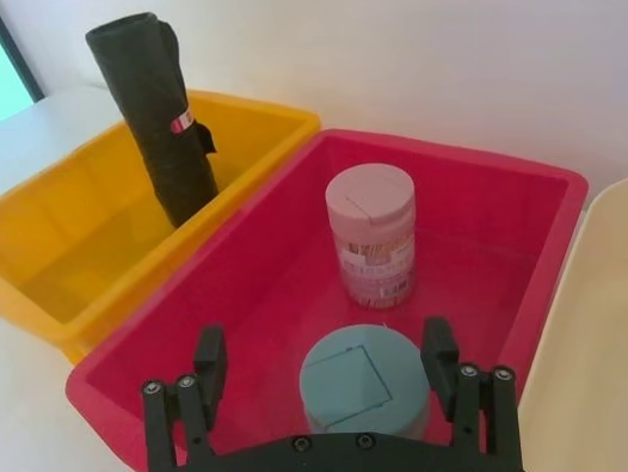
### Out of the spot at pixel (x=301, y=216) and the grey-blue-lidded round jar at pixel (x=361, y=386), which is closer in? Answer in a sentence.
Of the spot at pixel (x=301, y=216) and the grey-blue-lidded round jar at pixel (x=361, y=386), the lower depth value goes to the grey-blue-lidded round jar at pixel (x=361, y=386).

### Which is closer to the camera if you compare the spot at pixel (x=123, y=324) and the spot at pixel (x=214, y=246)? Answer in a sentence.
When the spot at pixel (x=123, y=324) and the spot at pixel (x=214, y=246) are compared by distance to the camera, the closer is the spot at pixel (x=123, y=324).

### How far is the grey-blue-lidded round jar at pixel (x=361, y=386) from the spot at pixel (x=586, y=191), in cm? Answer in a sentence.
The 3D distance between the grey-blue-lidded round jar at pixel (x=361, y=386) and the spot at pixel (x=586, y=191) comes to 17.4 centimetres.

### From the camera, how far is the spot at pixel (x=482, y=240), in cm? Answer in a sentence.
Looking through the camera, the spot at pixel (x=482, y=240) is about 31.8 centimetres away.

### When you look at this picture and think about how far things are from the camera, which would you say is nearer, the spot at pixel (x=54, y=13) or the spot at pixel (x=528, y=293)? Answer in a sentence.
Of the spot at pixel (x=528, y=293) and the spot at pixel (x=54, y=13), the one nearer the lens is the spot at pixel (x=528, y=293).

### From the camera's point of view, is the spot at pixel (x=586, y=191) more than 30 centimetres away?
No

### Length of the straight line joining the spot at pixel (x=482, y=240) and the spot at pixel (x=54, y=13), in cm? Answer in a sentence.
Taking depth into account, the spot at pixel (x=482, y=240) and the spot at pixel (x=54, y=13) are 62.7 centimetres apart.

